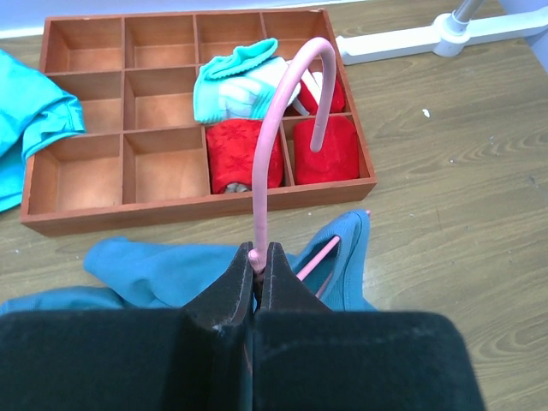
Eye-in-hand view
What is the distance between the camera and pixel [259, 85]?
Looks like 0.347 meters.

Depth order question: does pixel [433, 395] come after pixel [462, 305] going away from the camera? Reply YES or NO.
NO.

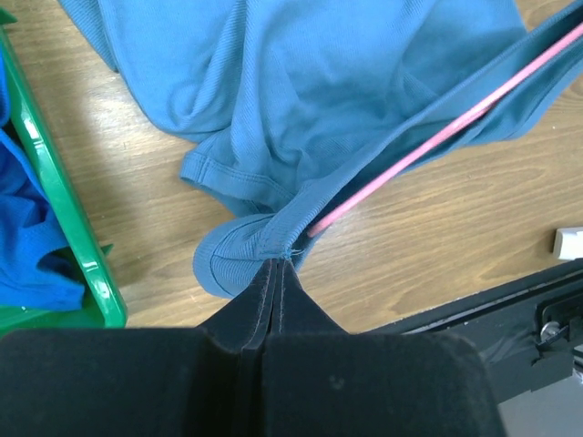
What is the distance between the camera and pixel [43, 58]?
Looks like 0.228 meters.

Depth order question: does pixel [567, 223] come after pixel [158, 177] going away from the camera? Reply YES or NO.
YES.

